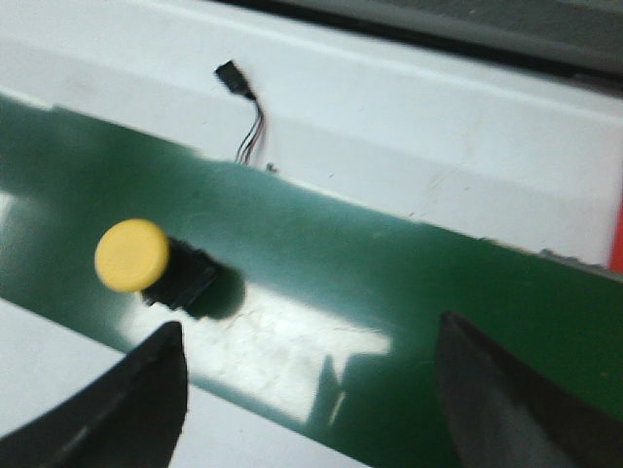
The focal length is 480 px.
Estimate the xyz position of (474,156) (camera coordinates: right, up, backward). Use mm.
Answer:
(131, 52, -380)

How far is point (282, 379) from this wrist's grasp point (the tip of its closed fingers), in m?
0.180

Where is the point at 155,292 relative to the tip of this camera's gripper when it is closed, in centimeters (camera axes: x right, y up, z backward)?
(-8.6, -0.6, -14.5)

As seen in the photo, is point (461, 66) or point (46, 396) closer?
point (46, 396)

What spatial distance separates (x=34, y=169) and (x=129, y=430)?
329mm

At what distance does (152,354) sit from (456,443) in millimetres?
65

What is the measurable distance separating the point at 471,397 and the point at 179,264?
20.7 centimetres

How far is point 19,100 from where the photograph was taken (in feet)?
1.218

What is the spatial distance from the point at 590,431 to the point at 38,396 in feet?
1.339

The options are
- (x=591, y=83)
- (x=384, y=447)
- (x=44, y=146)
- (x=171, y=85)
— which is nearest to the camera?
(x=384, y=447)

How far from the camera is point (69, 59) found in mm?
468

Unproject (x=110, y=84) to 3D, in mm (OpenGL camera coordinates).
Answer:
(-185, 129, -452)

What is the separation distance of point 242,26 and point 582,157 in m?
0.313

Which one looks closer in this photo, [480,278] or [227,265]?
[480,278]

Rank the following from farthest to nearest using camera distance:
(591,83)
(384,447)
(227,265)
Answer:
(591,83) → (227,265) → (384,447)

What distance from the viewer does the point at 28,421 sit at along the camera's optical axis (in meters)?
0.370

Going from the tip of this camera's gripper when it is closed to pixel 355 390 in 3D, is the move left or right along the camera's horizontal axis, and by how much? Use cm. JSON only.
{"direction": "right", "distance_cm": 2.4}

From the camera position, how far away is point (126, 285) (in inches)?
9.18

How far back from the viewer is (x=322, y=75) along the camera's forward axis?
42.3cm

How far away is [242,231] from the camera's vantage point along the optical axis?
0.315 metres

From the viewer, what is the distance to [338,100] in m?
0.413

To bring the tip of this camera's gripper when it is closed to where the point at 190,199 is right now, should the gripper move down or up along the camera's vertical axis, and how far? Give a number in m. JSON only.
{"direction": "up", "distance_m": 0.048}

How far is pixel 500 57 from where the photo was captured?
40.6 cm

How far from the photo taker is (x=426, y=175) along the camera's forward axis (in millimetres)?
380

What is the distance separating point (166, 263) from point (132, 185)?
0.108 meters

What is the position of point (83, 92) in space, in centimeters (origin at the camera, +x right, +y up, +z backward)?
(-21.1, 12.2, -45.3)

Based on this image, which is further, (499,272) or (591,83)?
(591,83)
